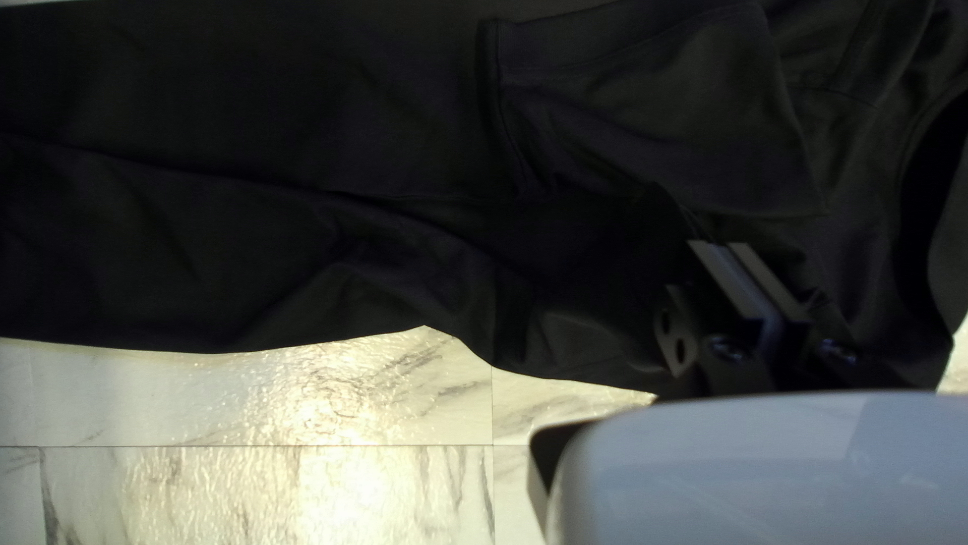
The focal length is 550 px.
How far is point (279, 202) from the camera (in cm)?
32.7
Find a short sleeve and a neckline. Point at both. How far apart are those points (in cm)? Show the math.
Short sleeve: at (656, 110), depth ≈ 31.2 cm
Neckline: at (923, 191), depth ≈ 31.0 cm
Offset in the image plane ≈ 15.8 cm
Depth offset = 31.2 − 31.0 = 0.2 cm
Total distance = √(offset in the image plane² + depth offset²) = √(15.8² + 0.2²) = 15.8 cm
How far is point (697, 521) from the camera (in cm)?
6.3
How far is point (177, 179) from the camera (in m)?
0.329
